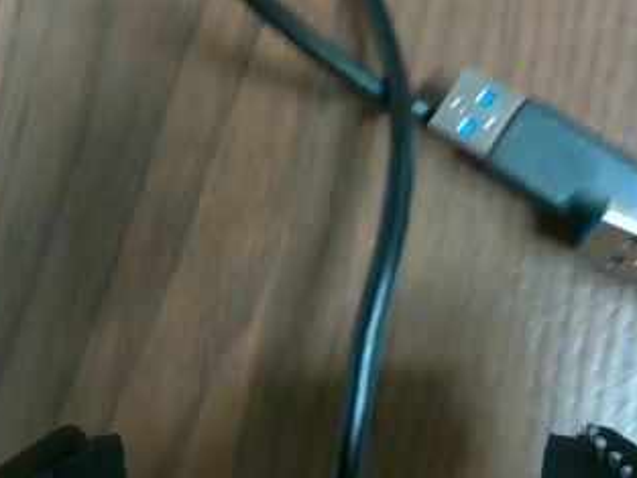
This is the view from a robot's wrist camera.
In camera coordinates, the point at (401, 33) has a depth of 0.13 m.
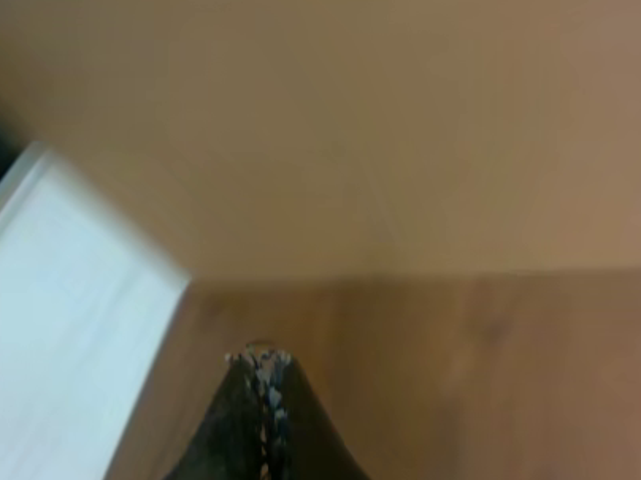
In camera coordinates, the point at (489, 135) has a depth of 0.54 m.
